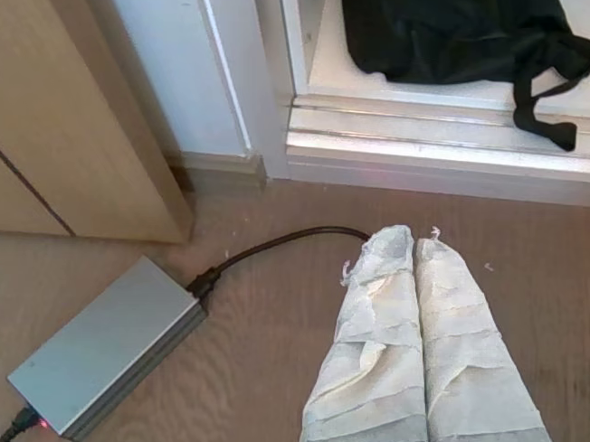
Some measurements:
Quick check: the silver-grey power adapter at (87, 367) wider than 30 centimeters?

nope

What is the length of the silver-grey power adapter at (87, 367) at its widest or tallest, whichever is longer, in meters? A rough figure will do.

0.22 meters

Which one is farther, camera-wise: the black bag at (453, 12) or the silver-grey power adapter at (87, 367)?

the black bag

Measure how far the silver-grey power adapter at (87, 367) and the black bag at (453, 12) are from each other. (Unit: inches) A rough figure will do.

26 inches

